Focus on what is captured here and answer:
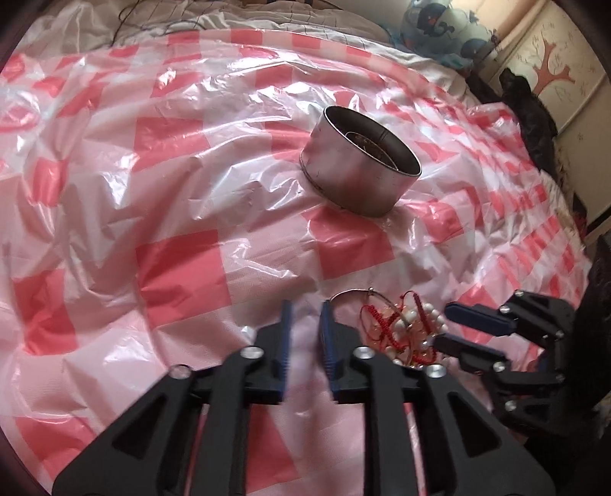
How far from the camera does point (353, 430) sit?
4.11 inches

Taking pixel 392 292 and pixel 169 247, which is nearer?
pixel 169 247

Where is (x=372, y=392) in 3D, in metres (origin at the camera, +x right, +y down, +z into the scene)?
(0.021, 0.044, 0.061)

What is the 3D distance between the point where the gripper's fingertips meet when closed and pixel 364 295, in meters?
0.042

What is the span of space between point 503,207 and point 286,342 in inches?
16.57

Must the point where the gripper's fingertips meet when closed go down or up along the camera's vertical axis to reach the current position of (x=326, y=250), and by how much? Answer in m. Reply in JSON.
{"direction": "up", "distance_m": 0.034}

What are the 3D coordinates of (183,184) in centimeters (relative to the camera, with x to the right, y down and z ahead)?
(-7.2, -3.9, 12.6)

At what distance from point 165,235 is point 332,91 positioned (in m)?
0.283

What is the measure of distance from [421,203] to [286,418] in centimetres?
21.7

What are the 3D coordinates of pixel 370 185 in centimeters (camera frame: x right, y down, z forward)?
(4.8, -4.6, 16.2)

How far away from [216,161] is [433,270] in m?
0.181

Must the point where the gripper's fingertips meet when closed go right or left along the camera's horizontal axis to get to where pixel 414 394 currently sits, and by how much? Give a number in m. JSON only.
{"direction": "right", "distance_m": 0.040}

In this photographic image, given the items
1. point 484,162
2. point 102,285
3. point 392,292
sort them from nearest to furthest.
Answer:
point 102,285
point 392,292
point 484,162

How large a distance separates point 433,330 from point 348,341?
100 mm

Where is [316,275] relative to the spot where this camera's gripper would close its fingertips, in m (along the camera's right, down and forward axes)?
(0.008, -0.019, 0.007)

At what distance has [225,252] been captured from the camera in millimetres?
131

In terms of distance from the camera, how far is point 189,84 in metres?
0.157

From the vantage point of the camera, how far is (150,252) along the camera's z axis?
0.379ft

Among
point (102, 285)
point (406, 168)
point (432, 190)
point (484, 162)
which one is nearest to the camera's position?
point (102, 285)

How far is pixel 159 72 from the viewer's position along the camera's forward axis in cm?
16.9

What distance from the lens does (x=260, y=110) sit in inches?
7.61

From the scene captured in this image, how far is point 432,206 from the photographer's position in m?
0.208

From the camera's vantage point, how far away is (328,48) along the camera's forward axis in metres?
0.332

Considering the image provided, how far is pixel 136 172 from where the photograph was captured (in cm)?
11.4

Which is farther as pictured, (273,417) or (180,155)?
(180,155)

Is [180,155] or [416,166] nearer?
[180,155]

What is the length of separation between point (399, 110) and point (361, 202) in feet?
0.935
